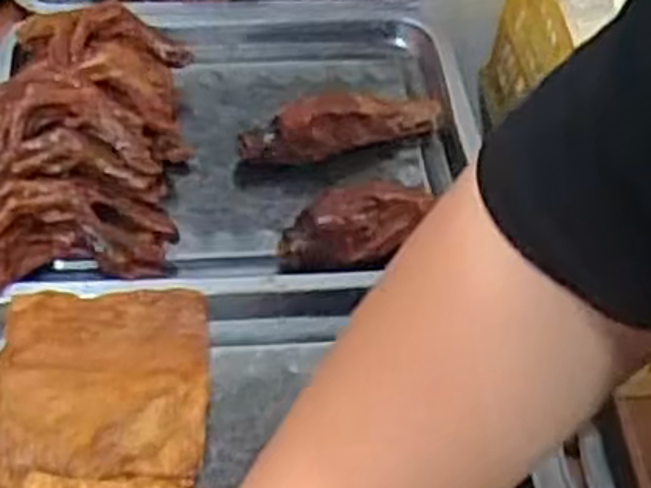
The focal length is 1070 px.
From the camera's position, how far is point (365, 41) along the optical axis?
861 millimetres

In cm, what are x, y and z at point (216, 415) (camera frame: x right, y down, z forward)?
(-6.8, 10.3, 65.9)

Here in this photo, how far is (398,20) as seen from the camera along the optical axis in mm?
869

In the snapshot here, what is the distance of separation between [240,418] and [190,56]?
0.973ft

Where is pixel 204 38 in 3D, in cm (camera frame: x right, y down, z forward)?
(-9.7, -16.4, 83.5)

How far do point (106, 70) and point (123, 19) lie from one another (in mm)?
52

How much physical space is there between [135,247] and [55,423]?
0.13 m

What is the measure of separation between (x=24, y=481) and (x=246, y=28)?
1.339ft

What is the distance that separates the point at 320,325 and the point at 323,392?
0.28 m

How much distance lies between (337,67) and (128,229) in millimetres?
236

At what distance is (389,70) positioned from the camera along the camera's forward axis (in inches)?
33.38

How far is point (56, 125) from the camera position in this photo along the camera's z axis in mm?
692

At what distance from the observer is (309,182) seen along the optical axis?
0.80 m

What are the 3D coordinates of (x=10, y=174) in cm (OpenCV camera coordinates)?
(-20.4, -4.4, 67.3)

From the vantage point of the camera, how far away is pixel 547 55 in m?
1.18

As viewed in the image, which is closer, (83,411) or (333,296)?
(83,411)

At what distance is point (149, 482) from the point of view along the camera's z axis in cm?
61.1

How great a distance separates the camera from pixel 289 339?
694mm

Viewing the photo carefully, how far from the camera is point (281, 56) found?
0.84 m
